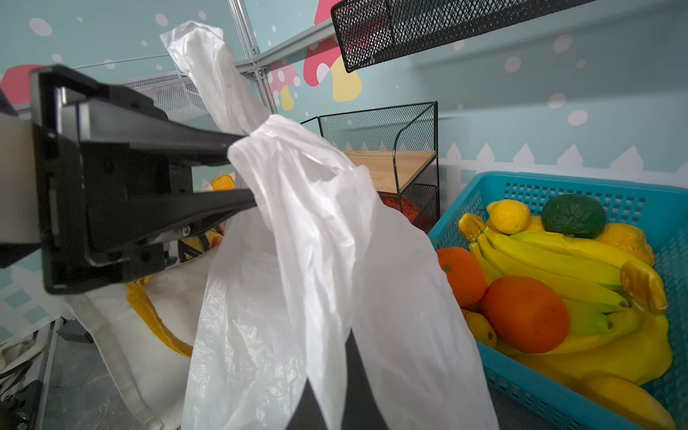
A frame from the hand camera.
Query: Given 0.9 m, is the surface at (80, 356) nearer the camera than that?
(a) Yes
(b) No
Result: a
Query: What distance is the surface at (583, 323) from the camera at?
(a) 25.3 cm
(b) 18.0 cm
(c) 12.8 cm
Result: a
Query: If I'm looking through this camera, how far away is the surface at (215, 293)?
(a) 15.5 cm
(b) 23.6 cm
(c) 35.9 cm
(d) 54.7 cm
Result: a
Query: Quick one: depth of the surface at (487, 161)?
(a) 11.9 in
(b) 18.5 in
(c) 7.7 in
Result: b
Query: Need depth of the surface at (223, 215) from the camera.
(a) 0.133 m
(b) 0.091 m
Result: a
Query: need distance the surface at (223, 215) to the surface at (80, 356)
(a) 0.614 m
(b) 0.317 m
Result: a
